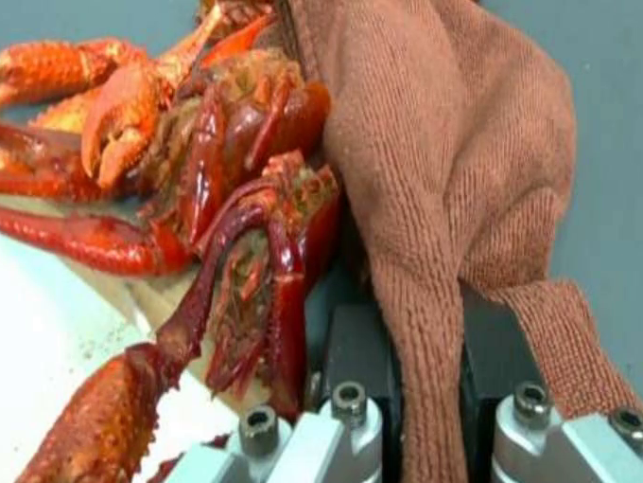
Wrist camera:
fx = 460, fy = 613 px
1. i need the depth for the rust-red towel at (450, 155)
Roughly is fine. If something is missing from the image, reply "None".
Roughly 13 cm
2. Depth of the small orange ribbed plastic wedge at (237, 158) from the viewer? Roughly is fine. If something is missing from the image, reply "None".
None
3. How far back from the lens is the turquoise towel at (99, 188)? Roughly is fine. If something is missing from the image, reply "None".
None
